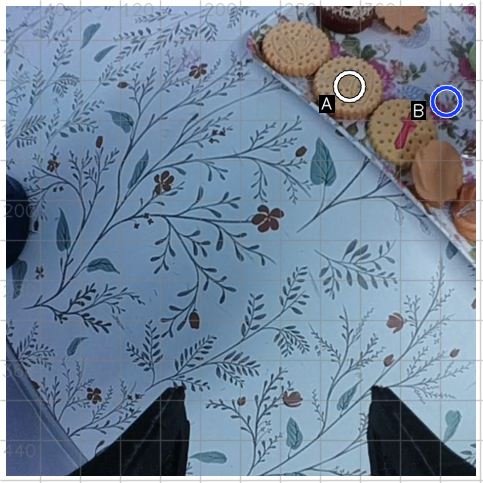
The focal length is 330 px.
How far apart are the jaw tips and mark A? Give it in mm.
193

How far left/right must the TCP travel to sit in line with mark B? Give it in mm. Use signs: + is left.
-122

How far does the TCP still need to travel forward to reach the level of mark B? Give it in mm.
170

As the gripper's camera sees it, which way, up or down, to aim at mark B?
up

